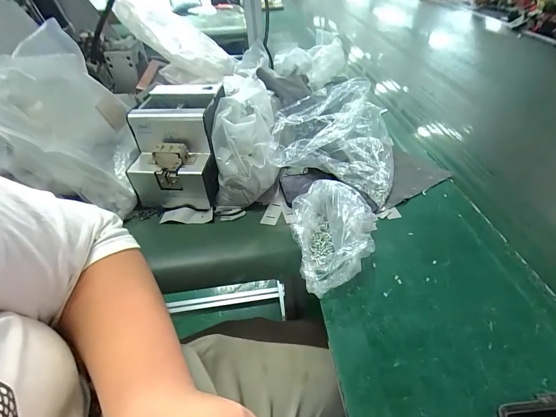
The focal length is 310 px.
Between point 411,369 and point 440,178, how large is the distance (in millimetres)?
356

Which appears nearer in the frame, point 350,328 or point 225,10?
point 350,328

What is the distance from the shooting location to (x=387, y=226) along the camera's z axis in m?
0.483

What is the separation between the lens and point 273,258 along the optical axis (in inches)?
17.49

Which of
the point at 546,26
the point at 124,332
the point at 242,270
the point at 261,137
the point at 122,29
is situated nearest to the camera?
the point at 124,332

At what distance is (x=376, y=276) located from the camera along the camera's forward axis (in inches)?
16.26

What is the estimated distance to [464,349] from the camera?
0.338 meters

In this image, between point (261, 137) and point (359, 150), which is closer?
point (261, 137)

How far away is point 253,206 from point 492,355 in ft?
1.189

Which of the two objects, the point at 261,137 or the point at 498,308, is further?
the point at 261,137

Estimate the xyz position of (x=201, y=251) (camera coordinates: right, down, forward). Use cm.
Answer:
(-11.6, 6.5, 46.5)

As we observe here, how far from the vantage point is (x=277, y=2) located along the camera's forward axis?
2064mm

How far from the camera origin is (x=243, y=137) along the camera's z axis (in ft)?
1.547

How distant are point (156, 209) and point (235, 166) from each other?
0.519 feet

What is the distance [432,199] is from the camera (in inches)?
20.45

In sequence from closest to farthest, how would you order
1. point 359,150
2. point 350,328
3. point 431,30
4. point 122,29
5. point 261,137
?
point 350,328 < point 261,137 < point 359,150 < point 122,29 < point 431,30

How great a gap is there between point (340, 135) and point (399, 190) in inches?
5.69

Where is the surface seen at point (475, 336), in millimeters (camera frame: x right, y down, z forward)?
(224, 145, 348)

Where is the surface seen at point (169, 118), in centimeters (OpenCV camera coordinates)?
(-16.4, -13.6, 46.3)

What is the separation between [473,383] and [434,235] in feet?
0.658

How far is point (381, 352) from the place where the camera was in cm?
33.9

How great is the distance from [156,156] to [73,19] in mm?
352

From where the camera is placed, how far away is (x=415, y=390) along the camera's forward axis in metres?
0.310
